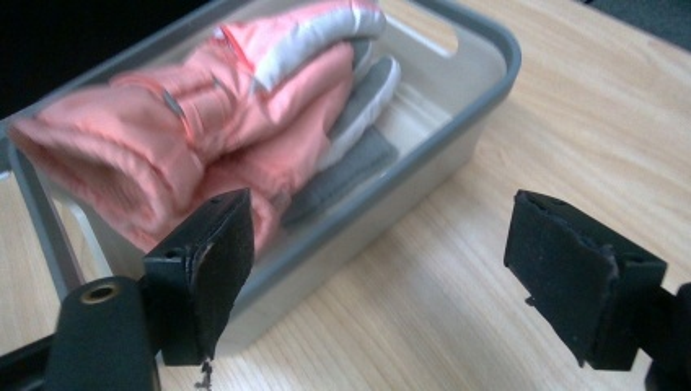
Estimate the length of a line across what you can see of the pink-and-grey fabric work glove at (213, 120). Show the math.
Real span ≈ 15.3 cm
Edge pixels: (71, 190), (351, 54)
Apparent span = √((351 - 71)² + (190 - 54)²) = 311 px
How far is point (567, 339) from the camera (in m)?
0.074
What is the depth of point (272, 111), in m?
0.173
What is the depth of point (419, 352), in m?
0.210
